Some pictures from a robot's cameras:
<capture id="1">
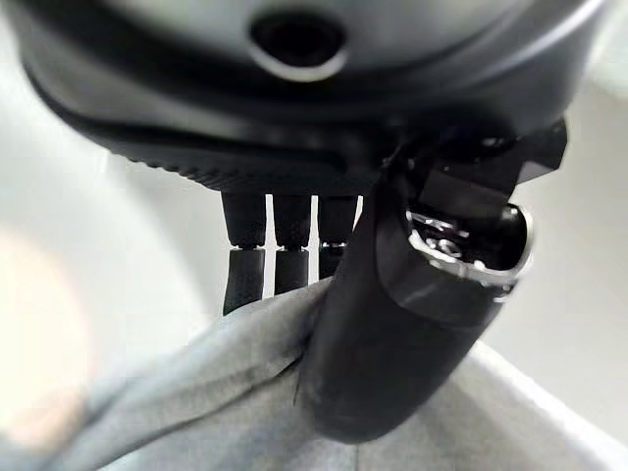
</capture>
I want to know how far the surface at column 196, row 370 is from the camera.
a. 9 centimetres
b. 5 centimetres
a
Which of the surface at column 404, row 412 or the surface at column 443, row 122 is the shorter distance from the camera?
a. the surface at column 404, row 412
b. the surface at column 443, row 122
b
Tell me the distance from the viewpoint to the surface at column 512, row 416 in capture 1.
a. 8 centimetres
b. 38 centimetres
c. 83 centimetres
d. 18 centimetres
a
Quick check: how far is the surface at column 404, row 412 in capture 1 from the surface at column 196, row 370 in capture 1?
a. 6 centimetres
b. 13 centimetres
a
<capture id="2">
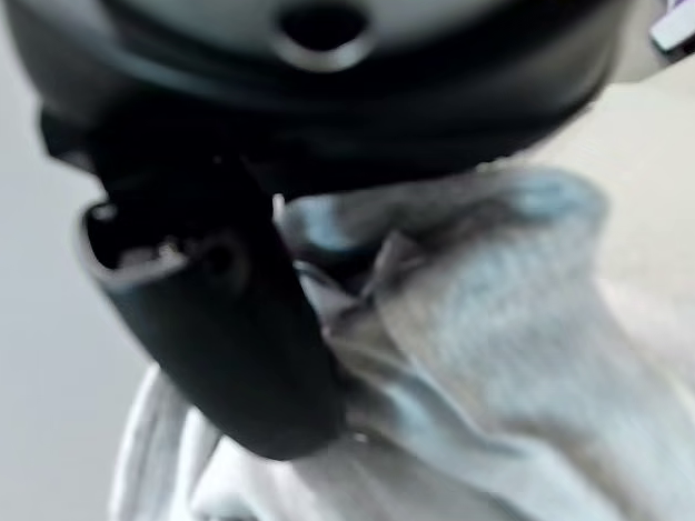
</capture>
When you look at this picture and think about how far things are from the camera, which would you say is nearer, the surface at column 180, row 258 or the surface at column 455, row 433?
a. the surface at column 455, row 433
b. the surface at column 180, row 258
b
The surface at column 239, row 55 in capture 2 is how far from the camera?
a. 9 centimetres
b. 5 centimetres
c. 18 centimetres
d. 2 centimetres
b
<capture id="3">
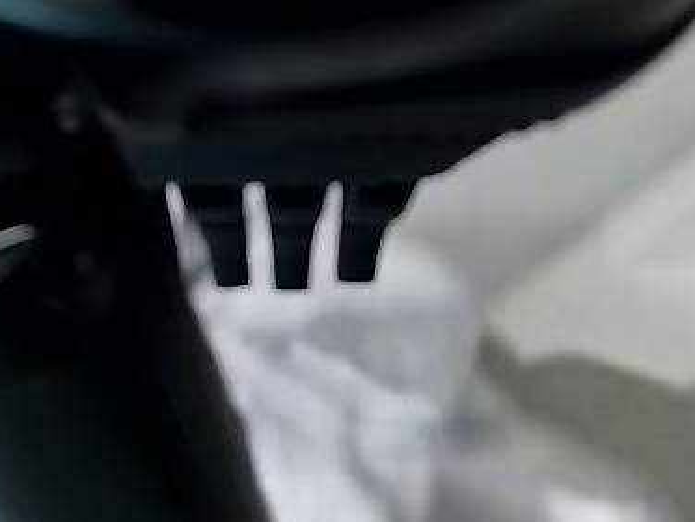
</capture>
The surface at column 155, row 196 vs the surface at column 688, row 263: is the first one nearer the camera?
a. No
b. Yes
b
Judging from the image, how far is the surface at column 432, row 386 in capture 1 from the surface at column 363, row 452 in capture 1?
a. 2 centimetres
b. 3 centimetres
b
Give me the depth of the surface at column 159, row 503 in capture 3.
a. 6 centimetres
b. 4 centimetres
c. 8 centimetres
a
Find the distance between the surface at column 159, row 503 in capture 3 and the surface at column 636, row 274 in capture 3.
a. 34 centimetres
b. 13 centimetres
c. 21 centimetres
a
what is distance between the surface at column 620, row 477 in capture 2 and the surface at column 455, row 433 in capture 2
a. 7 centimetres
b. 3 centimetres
a
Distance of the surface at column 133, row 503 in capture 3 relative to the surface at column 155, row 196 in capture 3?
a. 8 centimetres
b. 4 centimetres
b
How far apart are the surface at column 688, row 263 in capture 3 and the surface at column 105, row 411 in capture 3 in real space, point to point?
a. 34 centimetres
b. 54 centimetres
a
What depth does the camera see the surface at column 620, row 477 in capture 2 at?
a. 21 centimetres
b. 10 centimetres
b
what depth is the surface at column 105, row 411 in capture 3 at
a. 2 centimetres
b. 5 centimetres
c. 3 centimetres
b
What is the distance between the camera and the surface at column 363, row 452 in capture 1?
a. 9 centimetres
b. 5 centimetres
a
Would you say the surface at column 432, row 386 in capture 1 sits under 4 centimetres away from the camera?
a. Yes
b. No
b
